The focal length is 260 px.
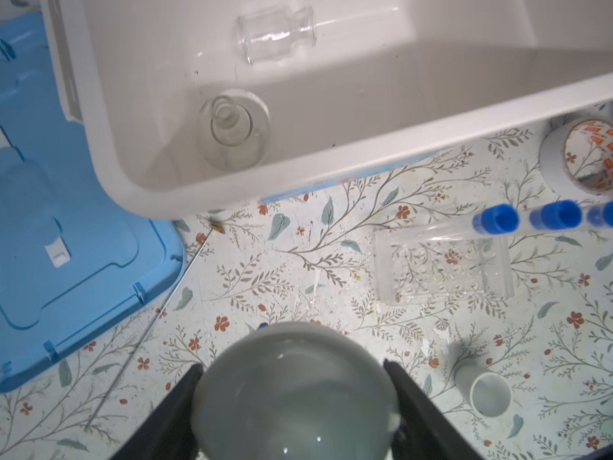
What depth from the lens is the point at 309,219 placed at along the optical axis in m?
0.30

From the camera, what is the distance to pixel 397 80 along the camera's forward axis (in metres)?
0.32

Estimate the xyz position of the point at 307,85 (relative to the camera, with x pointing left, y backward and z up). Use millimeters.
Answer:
(0, -311, 162)

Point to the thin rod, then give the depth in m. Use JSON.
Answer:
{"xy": [164, 307], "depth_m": 0.277}

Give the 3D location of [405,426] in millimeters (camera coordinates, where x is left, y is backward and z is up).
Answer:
(-29, -77, -54)

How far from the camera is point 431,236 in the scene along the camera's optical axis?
1.035ft

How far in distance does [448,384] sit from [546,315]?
5.59 inches

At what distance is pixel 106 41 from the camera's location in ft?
0.46

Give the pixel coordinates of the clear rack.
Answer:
(443,266)

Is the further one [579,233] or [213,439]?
[579,233]

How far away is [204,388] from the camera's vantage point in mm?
79

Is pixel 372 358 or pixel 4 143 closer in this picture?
pixel 372 358

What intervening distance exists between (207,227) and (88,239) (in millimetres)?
129

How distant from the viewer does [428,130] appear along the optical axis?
0.14 m

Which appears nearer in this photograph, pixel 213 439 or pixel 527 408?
pixel 213 439

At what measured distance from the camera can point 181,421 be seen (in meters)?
0.07

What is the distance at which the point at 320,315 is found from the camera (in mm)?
297

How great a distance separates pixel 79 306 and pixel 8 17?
329mm

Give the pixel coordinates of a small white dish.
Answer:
(295,398)

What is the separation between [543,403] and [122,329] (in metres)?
0.49
